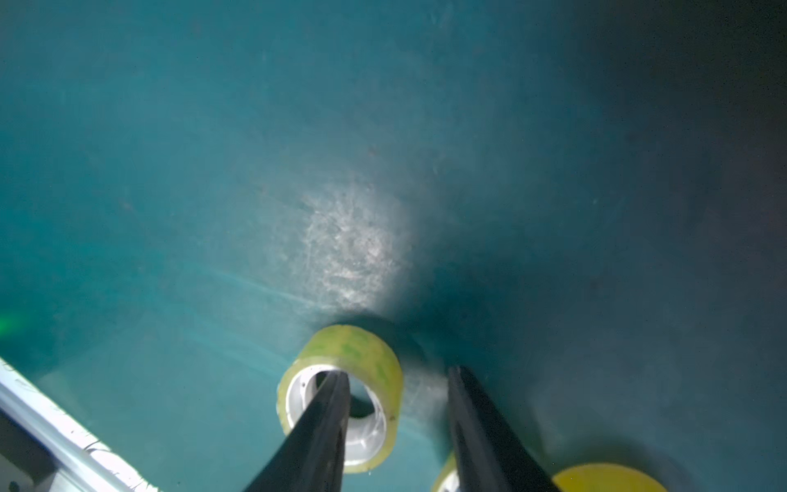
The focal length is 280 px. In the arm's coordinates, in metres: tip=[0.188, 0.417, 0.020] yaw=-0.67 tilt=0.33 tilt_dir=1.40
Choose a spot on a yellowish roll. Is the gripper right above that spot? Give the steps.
Yellowish roll: pixel (342, 347)
Spot straight below the gripper: (393, 395)
Gap right in the picture ~ -0.016 m
Gap up in the picture ~ 0.018 m
Picture right, in the arm's axes = (cos(yaw), sin(yaw)) = (cos(-0.67), sin(-0.67)) = (0.784, -0.621)
Picture up, in the arm's axes = (-sin(yaw), cos(yaw)) = (0.621, 0.784)
Move = gap right * picture right + gap up * picture up = -0.016 * (0.784, -0.621) + 0.018 * (0.621, 0.784) = (-0.001, 0.024) m
New position = tip + move = (0.188, 0.417) + (-0.001, 0.024) = (0.187, 0.441) m
Length of the move = sqrt((-0.001)**2 + 0.024**2) = 0.024 m
Lined up (within 0.02 m)? 0.024 >= 0.02, so no
